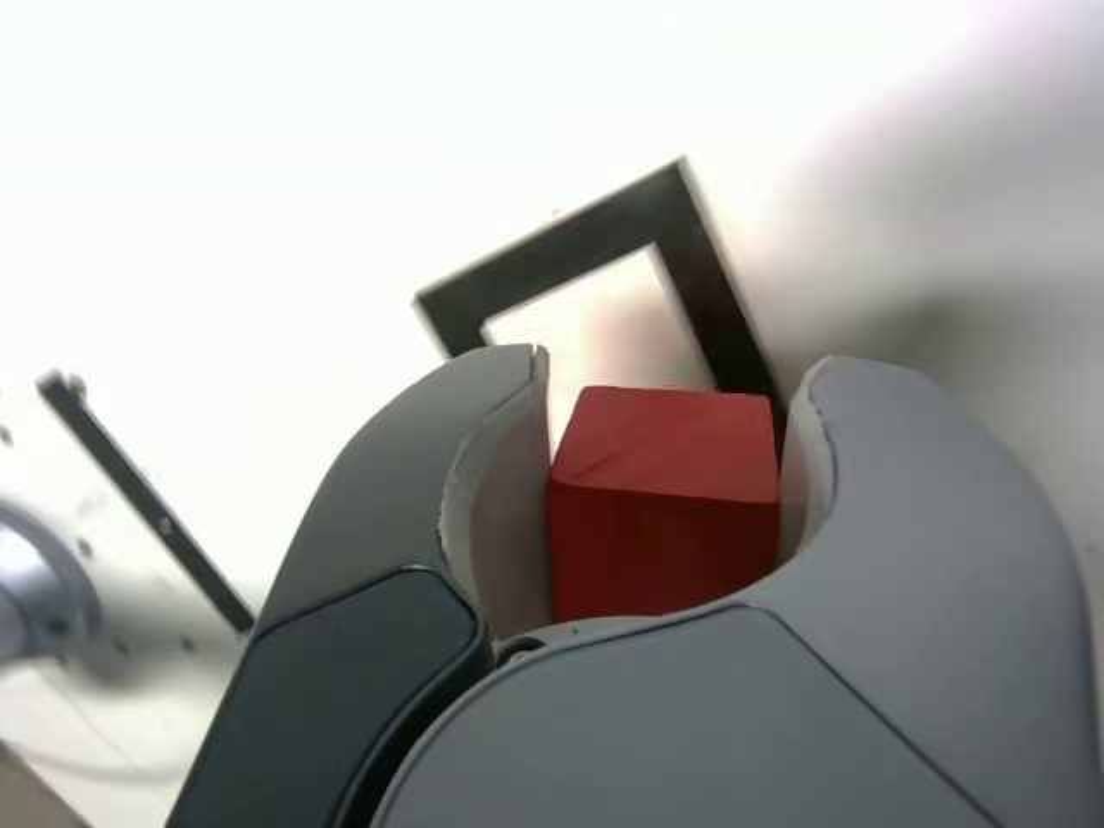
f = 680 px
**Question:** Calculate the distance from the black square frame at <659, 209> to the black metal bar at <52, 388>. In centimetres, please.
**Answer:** 27.1cm.

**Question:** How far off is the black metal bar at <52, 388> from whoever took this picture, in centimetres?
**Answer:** 29.1cm.

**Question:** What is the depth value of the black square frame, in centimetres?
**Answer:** 19.3cm.

